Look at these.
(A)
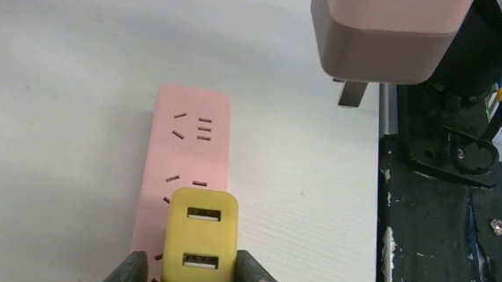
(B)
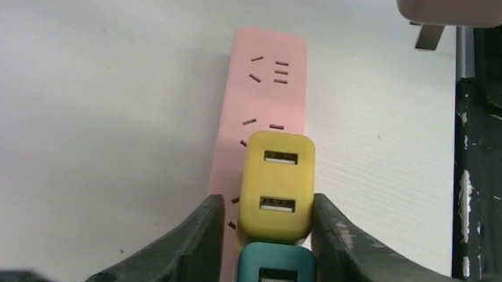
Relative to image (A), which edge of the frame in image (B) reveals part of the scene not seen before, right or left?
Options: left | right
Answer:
left
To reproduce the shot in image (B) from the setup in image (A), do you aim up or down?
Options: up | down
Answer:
down
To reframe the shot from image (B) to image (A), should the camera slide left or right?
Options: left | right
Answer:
right
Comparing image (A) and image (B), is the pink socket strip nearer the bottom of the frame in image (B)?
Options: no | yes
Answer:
no
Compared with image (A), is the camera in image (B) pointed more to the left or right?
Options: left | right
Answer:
left
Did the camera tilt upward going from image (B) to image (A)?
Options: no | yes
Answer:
yes
